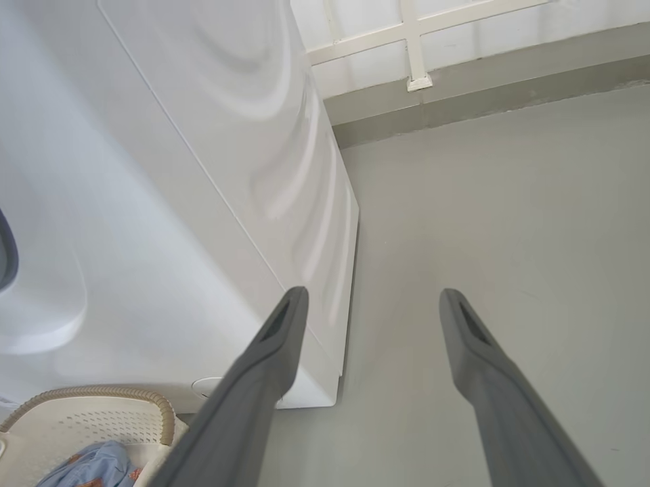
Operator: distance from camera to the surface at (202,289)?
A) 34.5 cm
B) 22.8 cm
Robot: B) 22.8 cm
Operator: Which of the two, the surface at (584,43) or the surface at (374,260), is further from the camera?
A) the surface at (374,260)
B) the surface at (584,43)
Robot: B) the surface at (584,43)
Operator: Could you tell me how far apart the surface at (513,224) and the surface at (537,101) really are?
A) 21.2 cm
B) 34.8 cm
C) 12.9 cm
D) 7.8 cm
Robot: B) 34.8 cm
